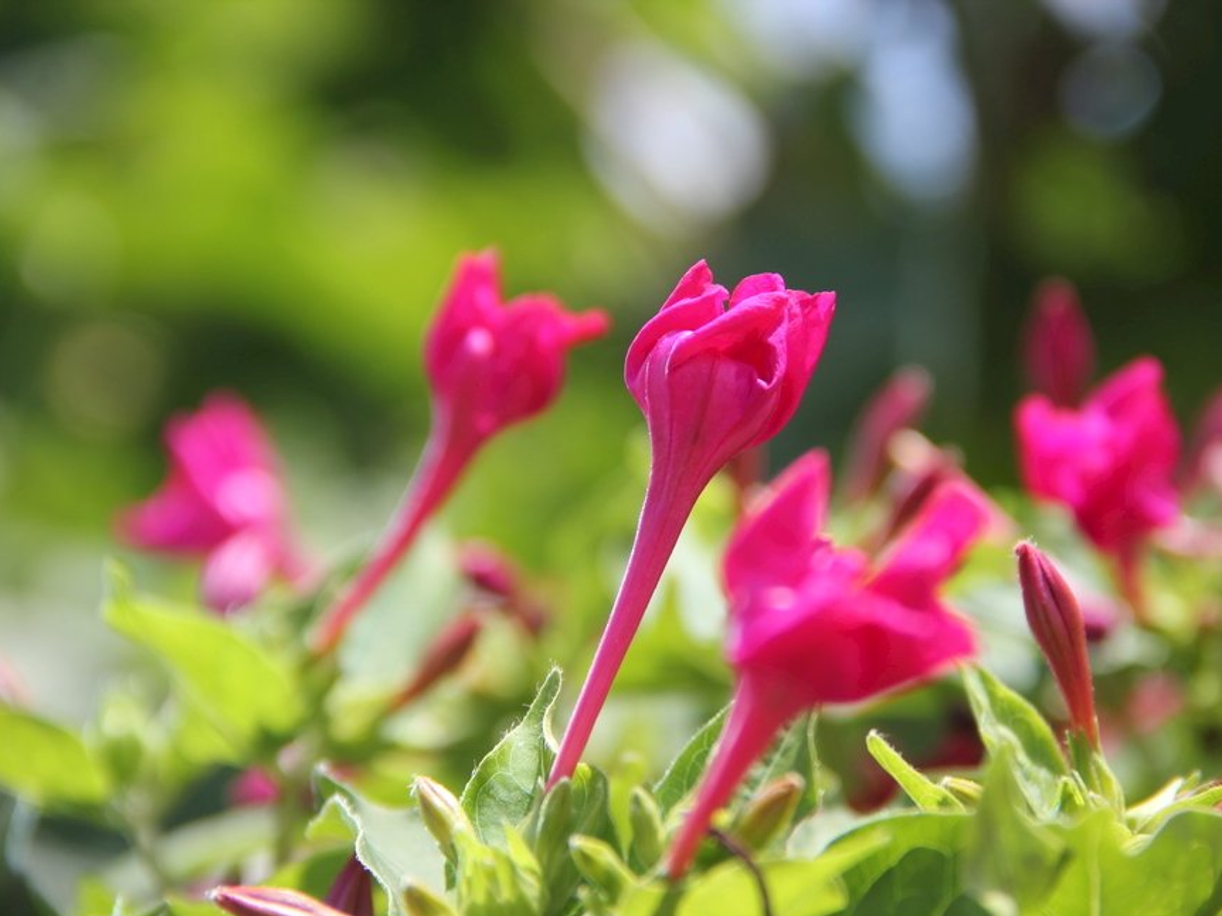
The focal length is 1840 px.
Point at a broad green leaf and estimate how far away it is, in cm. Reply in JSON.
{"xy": [720, 898], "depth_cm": 14.0}
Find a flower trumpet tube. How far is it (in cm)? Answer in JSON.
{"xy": [701, 428], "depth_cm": 15.9}
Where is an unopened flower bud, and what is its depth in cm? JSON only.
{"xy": [1059, 634], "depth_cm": 16.6}
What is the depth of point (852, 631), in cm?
14.3
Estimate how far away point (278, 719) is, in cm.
20.2
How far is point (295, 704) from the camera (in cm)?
20.2
